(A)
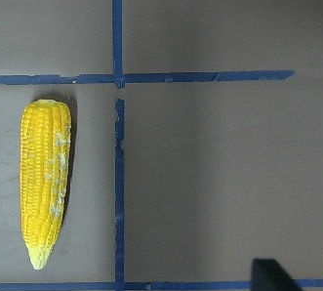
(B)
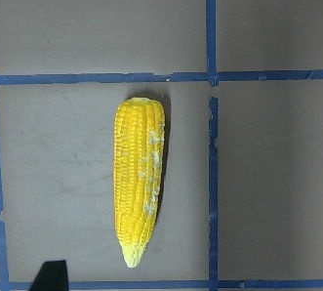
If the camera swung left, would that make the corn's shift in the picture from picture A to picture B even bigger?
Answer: Yes.
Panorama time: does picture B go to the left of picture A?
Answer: Yes.
